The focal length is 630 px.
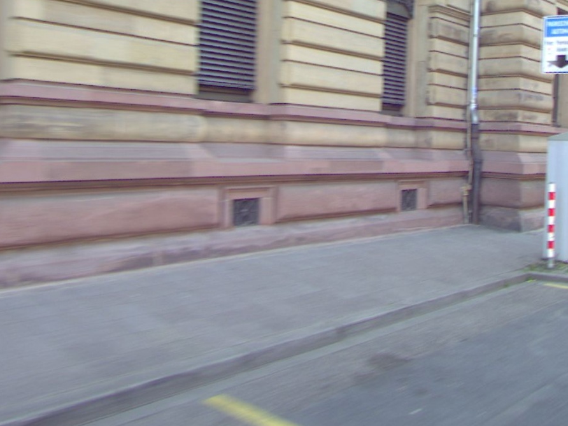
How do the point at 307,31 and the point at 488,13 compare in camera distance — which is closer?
the point at 307,31

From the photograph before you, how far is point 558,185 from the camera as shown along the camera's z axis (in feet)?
26.3

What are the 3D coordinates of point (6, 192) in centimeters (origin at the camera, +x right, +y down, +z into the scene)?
(-243, -17, 554)

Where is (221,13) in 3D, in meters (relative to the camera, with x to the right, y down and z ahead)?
(-0.78, -2.38, 7.65)

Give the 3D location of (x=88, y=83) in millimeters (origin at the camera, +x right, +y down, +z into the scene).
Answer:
(-1906, -1206, 6044)

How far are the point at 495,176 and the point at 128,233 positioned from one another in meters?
6.96

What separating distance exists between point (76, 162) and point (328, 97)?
3.84 m

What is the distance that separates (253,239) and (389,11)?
4746mm

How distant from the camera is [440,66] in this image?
1038 centimetres

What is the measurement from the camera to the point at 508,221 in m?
10.7

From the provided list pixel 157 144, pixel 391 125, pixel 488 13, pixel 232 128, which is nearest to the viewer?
pixel 157 144

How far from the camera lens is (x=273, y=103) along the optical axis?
8154 millimetres

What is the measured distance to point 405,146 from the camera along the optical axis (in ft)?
34.1

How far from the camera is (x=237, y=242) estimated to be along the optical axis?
23.9ft

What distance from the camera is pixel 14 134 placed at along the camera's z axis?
5.62 m

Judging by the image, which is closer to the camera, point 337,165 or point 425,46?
point 337,165

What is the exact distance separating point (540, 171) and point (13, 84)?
347 inches

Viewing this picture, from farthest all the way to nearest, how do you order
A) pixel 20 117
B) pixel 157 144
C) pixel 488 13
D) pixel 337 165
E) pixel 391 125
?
pixel 488 13 → pixel 391 125 → pixel 337 165 → pixel 157 144 → pixel 20 117

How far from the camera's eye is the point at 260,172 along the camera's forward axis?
751cm

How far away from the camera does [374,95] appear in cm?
922

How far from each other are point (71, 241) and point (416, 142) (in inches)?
251

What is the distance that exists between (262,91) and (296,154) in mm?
953

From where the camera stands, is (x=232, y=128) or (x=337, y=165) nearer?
(x=232, y=128)
